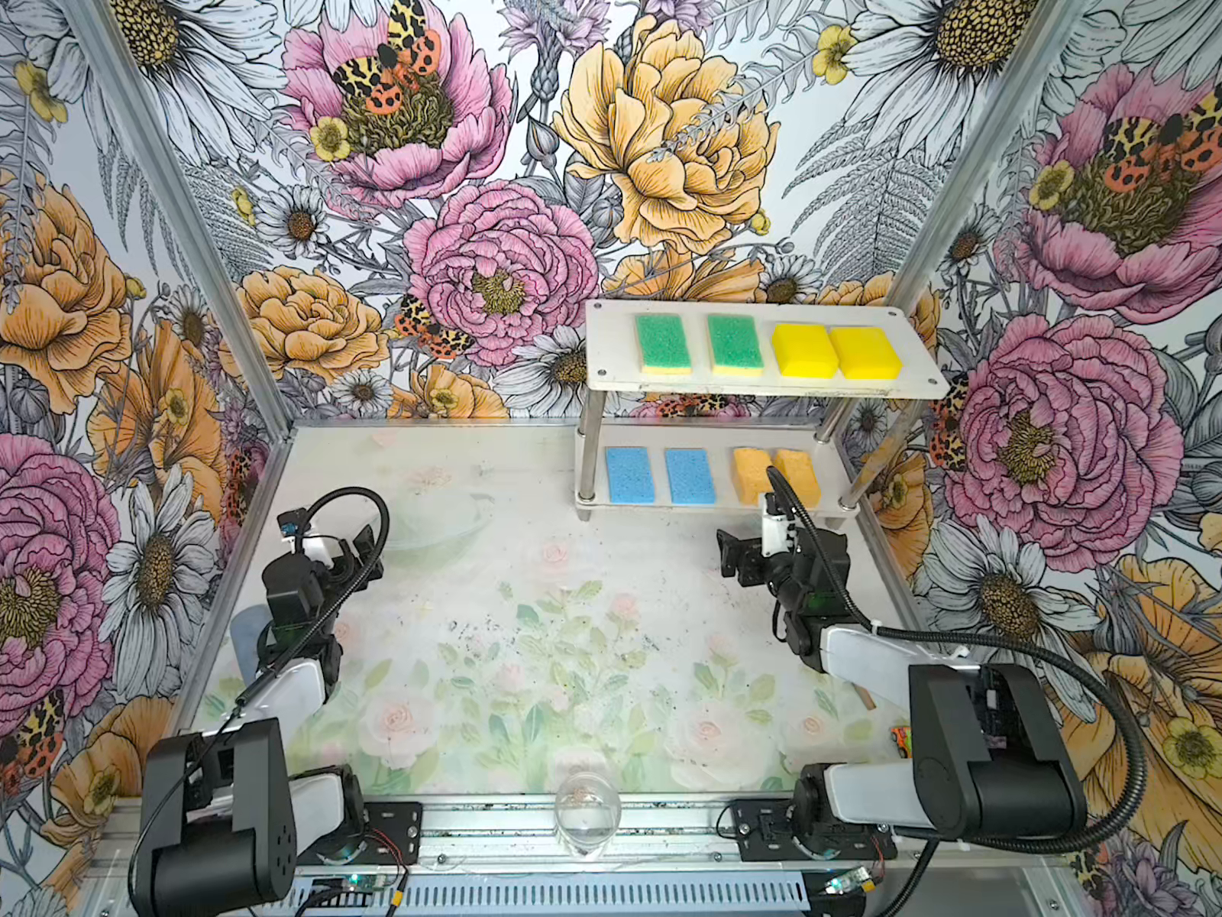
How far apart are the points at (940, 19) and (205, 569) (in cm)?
135.7
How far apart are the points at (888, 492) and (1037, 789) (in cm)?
77.5
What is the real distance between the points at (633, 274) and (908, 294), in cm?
48.5
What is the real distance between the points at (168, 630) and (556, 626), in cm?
60.2
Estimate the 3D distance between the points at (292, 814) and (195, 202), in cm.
91.2
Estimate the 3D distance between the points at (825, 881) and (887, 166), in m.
1.017
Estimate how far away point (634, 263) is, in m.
1.019
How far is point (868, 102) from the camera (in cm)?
83.7
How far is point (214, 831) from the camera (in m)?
0.424
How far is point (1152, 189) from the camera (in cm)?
64.1
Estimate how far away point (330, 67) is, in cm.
79.9
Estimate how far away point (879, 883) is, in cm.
71.1
